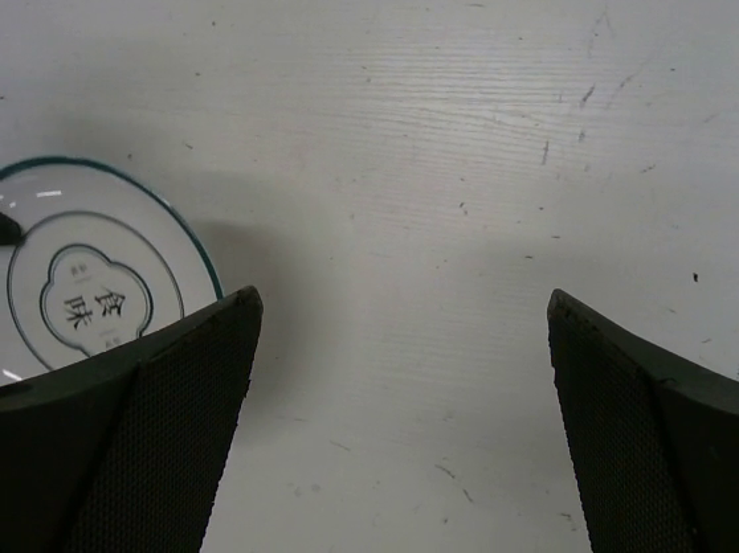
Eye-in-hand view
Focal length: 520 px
* **camera range to the white plate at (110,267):** 12.2 inches
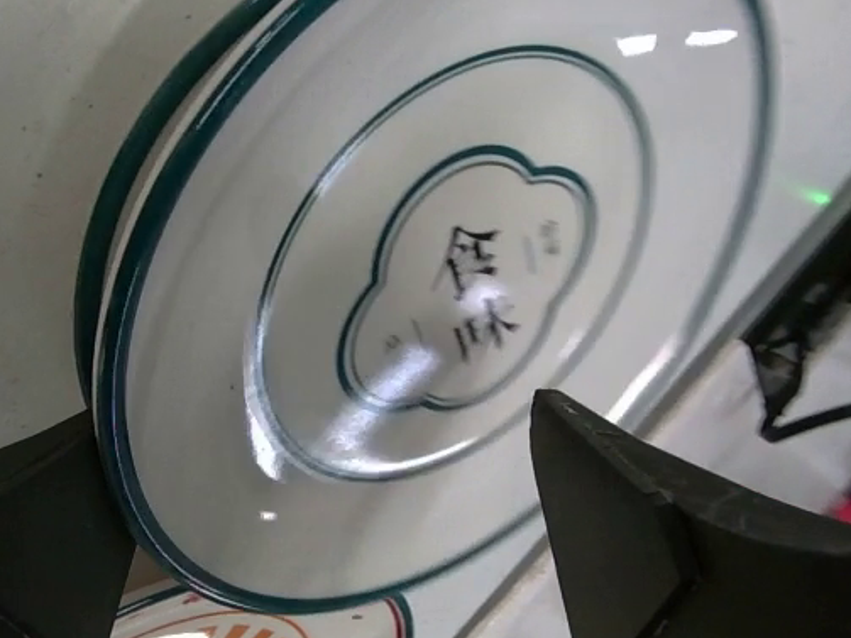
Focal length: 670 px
* **camera range to the plate at (459,187):** 7.1 inches
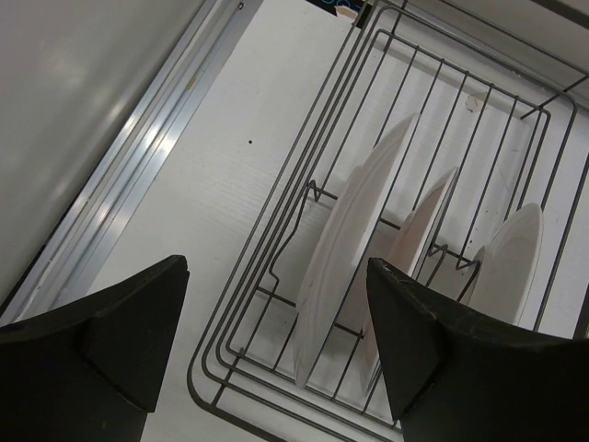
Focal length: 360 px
* **camera range to the white plate at (356,212):** 7.1 inches
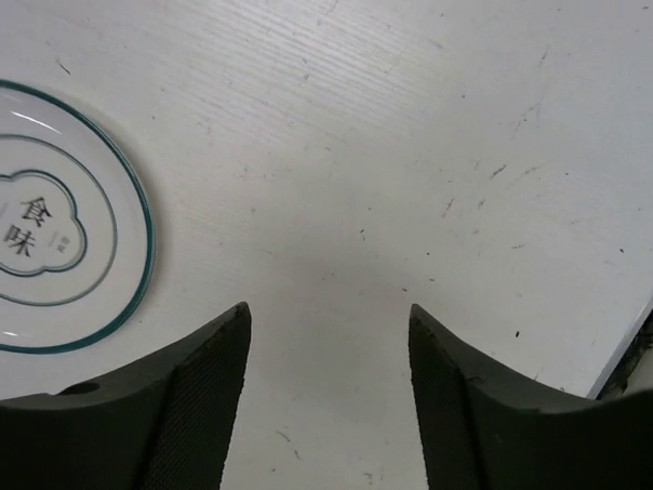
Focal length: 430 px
* **camera range to the white plate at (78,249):** 12.0 inches
